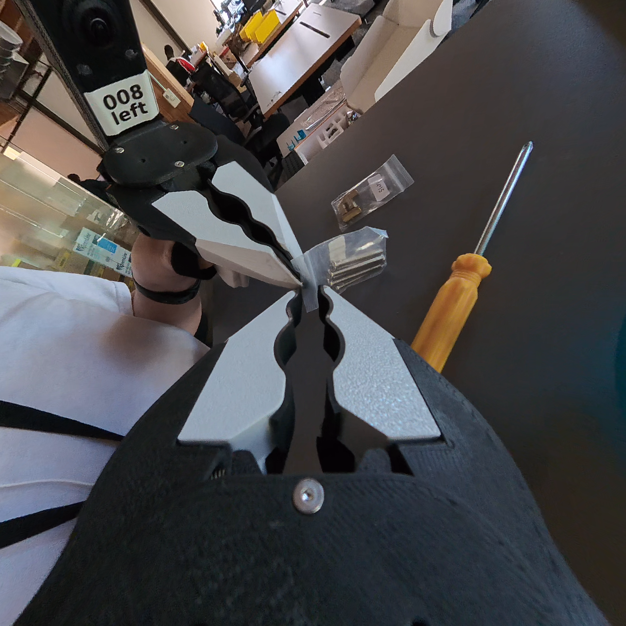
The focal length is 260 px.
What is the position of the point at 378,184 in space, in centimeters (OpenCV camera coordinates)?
(5.1, -10.1, 20.6)

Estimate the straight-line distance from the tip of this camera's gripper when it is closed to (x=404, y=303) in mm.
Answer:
56

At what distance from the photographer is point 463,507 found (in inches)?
1.92

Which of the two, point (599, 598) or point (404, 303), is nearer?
point (599, 598)

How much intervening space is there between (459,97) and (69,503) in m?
0.371

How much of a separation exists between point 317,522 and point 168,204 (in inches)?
6.75

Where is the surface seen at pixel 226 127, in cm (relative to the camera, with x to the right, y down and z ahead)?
(-77.3, -164.9, 233.6)

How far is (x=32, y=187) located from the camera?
250.3 cm

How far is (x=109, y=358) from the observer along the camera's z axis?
20.8 cm

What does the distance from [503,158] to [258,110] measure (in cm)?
309.5

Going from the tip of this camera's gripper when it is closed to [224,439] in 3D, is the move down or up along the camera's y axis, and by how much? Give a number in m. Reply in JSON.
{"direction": "down", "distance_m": 0.044}

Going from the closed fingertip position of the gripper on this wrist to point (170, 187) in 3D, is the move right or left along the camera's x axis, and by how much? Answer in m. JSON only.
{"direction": "left", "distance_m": 0.087}

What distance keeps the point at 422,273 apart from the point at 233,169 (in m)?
0.137

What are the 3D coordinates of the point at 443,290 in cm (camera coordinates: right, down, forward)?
(6.4, -1.1, 12.9)

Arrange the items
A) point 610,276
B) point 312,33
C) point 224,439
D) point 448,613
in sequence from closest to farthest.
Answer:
point 448,613 < point 224,439 < point 610,276 < point 312,33

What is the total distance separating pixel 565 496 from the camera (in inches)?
3.54

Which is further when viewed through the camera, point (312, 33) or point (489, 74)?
point (312, 33)

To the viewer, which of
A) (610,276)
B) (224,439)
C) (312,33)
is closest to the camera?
(224,439)

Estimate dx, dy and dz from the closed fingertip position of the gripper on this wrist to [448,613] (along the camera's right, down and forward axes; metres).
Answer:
(0.021, 0.056, -0.116)

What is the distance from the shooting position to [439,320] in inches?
4.86

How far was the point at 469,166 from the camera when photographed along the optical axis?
0.545 feet

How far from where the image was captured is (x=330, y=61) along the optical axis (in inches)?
65.90

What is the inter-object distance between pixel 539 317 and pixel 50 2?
24.5cm

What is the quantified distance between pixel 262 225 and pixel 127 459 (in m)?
0.125

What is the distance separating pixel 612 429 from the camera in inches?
3.56

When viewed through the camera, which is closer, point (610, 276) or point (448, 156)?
point (610, 276)

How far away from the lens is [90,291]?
26.2 cm
